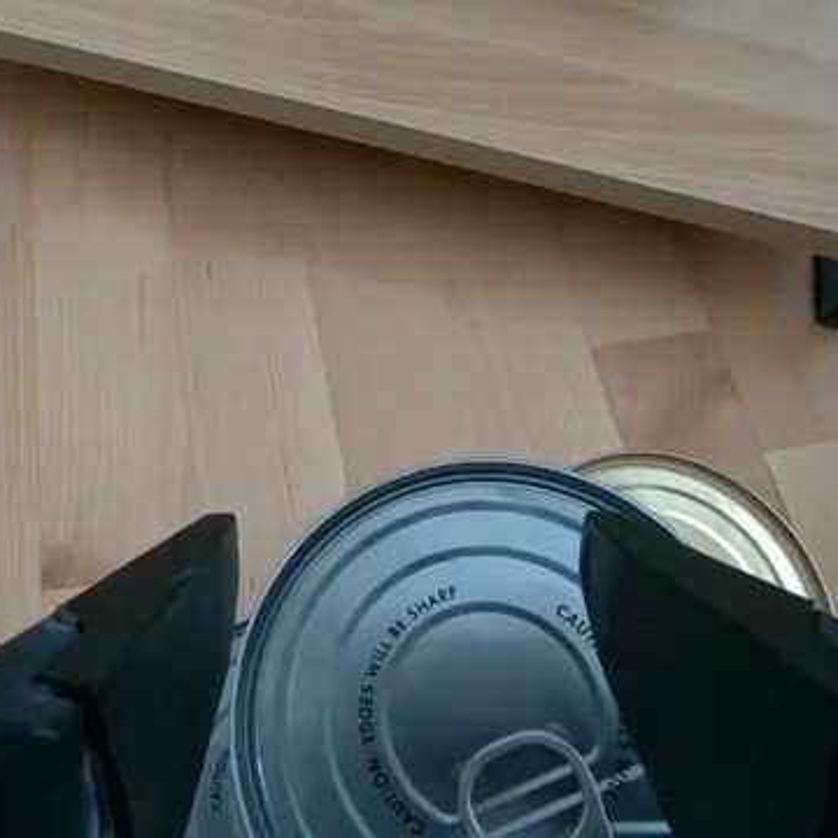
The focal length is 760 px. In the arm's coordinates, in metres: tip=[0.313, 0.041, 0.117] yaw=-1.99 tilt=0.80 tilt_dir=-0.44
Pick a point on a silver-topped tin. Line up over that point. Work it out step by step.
Silver-topped tin: pixel (462, 676)
Going straight down, the gripper lands at: (391, 589)
Gap right in the image ≈ 0.011 m
Gap up in the image ≈ -0.015 m
Image right, in the arm's axes = (cos(yaw), sin(yaw)) = (cos(-1.99), sin(-1.99)) = (-0.407, -0.913)
Image up, in the arm's axes = (-sin(yaw), cos(yaw)) = (0.913, -0.407)
Move = gap right × image right + gap up × image up = 0.011 × (-0.407, -0.913) + (-0.015) × (0.913, -0.407) = (-0.018, -0.004) m
New position = tip + move = (0.313, 0.041) + (-0.018, -0.004) = (0.295, 0.037) m
Length of the move = √((-0.018)² + (-0.004)²) = 0.018 m
Already lined up (within 0.02 m)? 0.018 < 0.02, so yes
